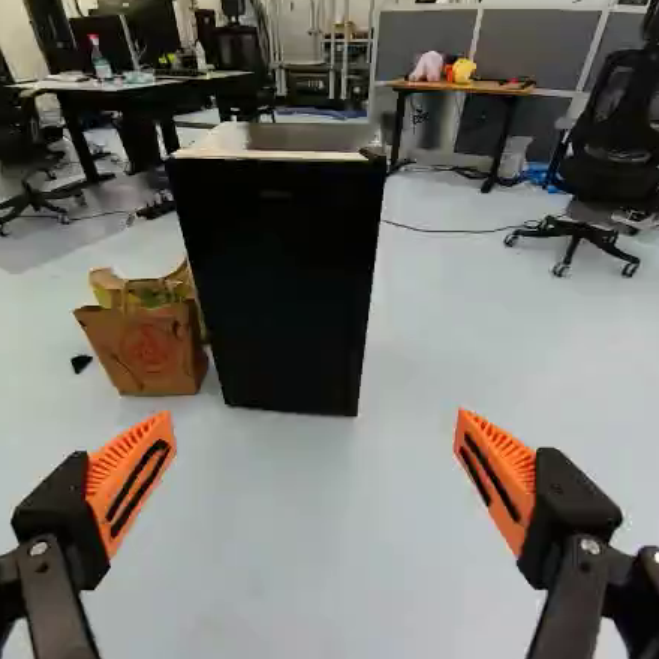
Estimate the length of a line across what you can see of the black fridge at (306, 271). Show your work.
Actual size: about 43.7 cm
Edge pixels: (189, 259), (372, 279)
Apparent size = sqrt((372 - 189)^2 + (279 - 259)^2) = 184 px
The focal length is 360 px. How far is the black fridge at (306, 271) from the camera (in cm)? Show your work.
Distance = focal length * actual size / apparent size = 360 * 43.7 / 184 = 85.5 cm
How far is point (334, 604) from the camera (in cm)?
78.6
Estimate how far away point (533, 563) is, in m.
0.115
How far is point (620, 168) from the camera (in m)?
1.619
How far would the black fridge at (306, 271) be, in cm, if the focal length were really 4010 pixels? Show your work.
Distance = focal length * actual size / apparent size = 4010 * 43.7 / 184 = 952.4 cm
